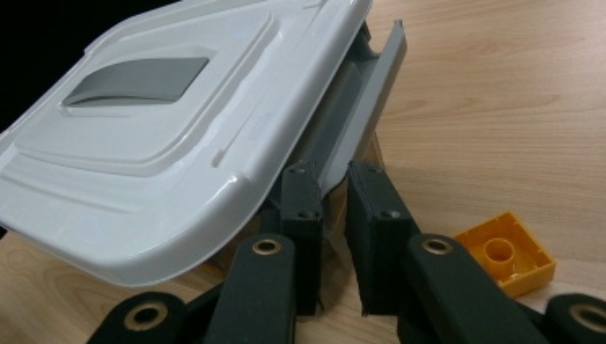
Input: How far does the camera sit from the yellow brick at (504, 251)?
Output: approximately 16.6 centimeters
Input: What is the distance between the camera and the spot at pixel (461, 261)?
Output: approximately 6.5 centimeters
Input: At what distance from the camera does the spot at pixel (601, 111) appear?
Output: approximately 20.6 centimeters
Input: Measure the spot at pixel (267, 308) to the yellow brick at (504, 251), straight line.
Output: approximately 15.1 centimeters
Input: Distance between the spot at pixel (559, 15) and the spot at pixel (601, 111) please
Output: approximately 10.7 centimeters
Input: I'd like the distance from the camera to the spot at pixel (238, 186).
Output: approximately 8.8 centimeters
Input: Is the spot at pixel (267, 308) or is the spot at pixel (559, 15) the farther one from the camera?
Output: the spot at pixel (559, 15)
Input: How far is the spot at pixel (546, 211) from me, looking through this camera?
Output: approximately 18.6 centimeters
